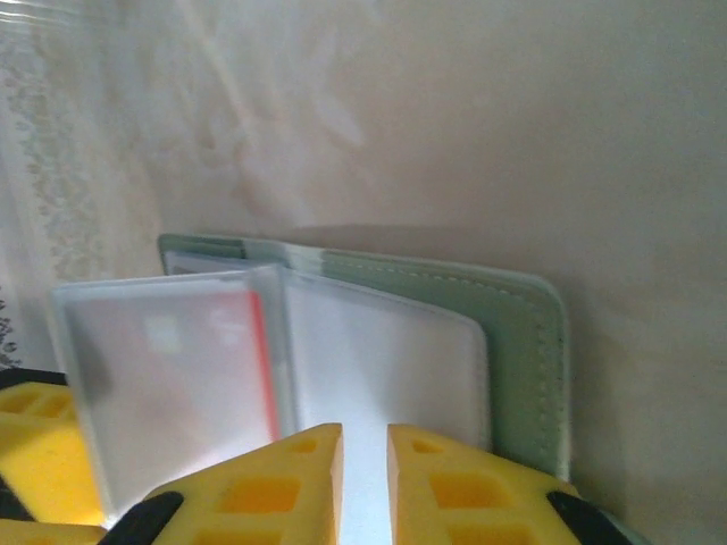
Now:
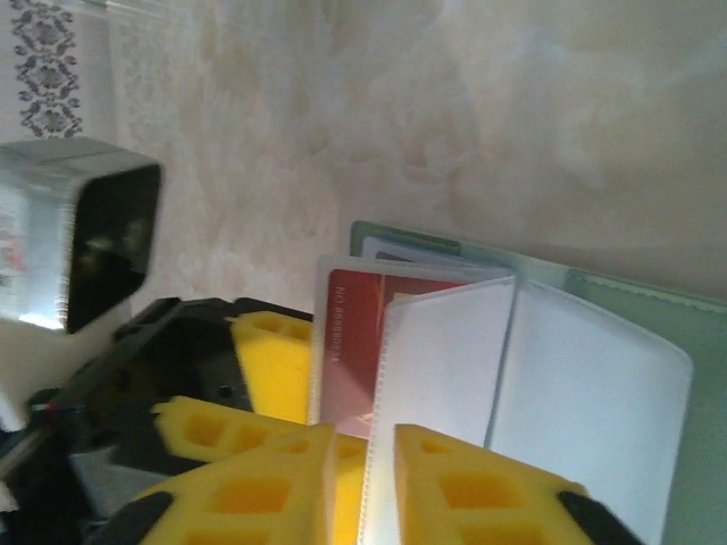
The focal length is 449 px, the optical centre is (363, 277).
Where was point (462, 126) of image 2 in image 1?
[233, 90]
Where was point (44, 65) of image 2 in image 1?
out of view
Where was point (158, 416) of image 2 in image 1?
out of view
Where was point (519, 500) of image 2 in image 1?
on the gripper
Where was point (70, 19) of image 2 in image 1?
out of view
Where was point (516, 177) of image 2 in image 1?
[287, 147]
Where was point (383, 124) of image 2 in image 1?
[173, 101]
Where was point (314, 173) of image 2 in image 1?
[135, 170]
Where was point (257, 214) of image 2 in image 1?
[108, 224]
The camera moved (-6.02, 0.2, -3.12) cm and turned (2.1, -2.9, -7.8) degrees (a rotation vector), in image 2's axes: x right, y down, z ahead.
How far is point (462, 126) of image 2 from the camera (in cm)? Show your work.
Same point in image 1: (233, 90)
Lens distortion: small
With the camera's turn undone = (233, 90) rotated by (-2.1, 2.9, 7.8) degrees = (284, 97)
Disparity in x = 284 - 462 = -178 px
Pixels from centre = 284 - 363 = -79 px
Depth = (focal length · move right - pixels from centre · move ahead) / disparity = (449 · (-6.02) - (-79) · (-3.12)) / (-178) = (-2702.98 - 246.48) / (-178) = -2949.46 / (-178) = 16.6 cm
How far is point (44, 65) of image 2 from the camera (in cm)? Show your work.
Same point in image 1: out of view, so can't triangulate
Estimated depth ≈ 61.2 cm
